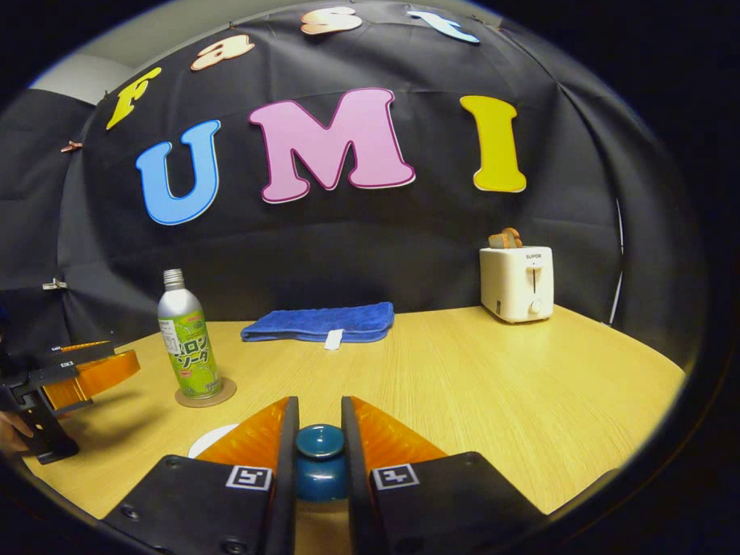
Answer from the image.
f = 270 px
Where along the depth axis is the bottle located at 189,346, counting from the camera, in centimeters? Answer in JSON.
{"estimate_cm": 26}
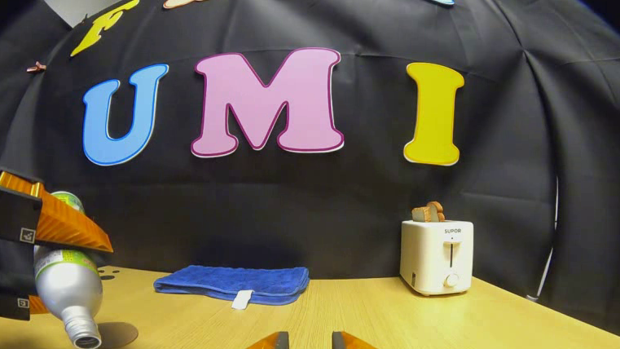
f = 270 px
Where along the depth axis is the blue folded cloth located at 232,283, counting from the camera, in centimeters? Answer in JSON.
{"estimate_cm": 56}
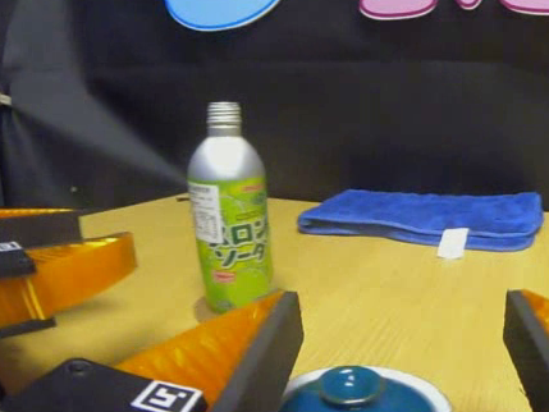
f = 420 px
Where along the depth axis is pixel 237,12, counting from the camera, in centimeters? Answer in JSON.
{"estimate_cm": 67}
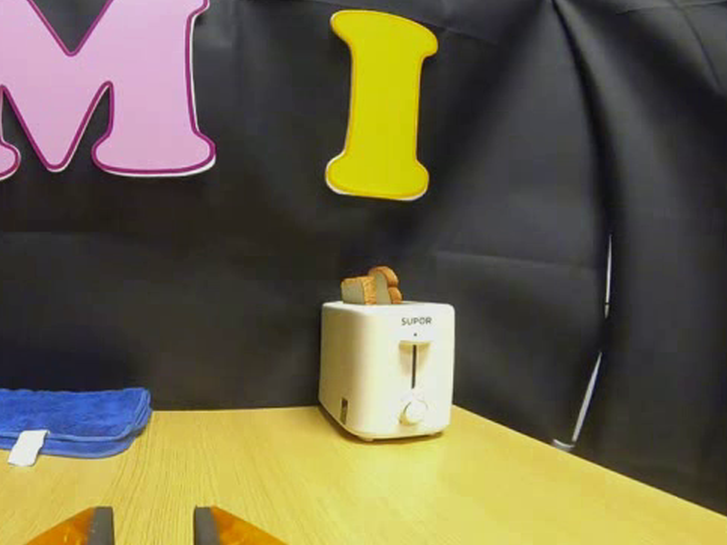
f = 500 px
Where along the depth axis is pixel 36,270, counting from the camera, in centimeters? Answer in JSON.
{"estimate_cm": 53}
